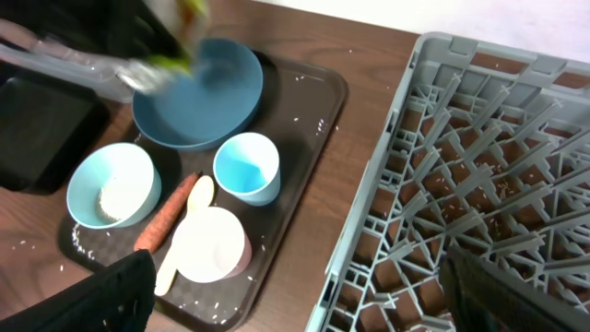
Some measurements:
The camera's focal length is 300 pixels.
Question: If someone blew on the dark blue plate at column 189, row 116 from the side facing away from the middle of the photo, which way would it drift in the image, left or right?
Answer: Right

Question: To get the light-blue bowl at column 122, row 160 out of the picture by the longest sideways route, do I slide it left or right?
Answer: Right

